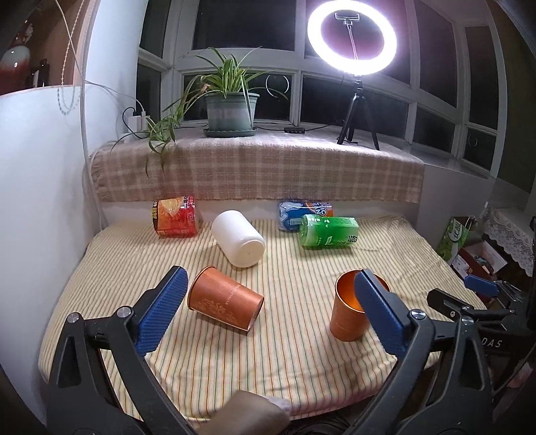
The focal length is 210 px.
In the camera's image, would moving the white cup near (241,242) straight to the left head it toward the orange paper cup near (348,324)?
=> No
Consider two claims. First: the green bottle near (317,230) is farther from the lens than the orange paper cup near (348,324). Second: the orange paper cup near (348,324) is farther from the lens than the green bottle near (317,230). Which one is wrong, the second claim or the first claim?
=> The second claim
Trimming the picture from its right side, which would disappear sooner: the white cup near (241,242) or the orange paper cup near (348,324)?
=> The orange paper cup
